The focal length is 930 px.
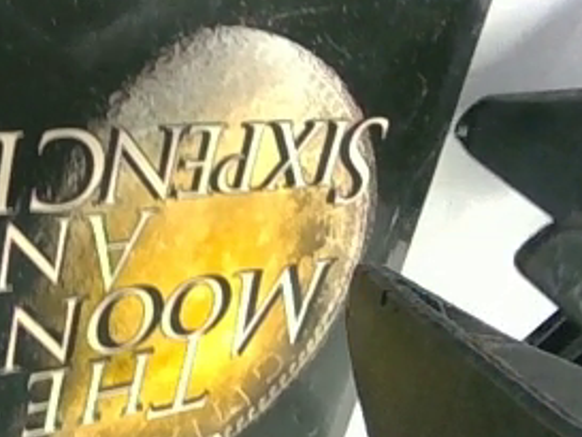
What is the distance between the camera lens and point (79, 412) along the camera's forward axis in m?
0.191

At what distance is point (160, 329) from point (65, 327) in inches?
0.95

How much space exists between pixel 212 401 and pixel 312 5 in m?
0.094

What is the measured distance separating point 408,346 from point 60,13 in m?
0.074

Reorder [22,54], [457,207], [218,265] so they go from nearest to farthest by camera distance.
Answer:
[22,54] < [218,265] < [457,207]

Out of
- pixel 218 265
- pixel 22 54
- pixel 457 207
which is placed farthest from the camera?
pixel 457 207

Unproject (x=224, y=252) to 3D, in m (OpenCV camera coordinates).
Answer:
(-0.014, 0.007, 0.197)

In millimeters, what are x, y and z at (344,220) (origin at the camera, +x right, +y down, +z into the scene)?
(11, 0, 217)

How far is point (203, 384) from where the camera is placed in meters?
0.212

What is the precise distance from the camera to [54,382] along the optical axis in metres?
0.181

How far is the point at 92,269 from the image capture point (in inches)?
6.88

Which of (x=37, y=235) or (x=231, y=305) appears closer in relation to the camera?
(x=37, y=235)

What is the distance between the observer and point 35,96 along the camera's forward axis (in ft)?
0.489

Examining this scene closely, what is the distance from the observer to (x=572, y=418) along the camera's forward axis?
9.1 cm

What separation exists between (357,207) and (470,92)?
0.201 feet

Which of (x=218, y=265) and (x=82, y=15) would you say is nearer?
(x=82, y=15)

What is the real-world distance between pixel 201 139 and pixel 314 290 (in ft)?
0.195

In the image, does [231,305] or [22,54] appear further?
[231,305]

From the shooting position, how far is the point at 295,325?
22.4cm

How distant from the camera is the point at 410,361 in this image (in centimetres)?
12.4

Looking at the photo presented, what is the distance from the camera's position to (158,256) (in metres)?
0.185

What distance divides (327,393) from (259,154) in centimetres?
8.3

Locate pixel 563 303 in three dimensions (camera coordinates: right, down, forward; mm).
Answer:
(50, 16, 187)
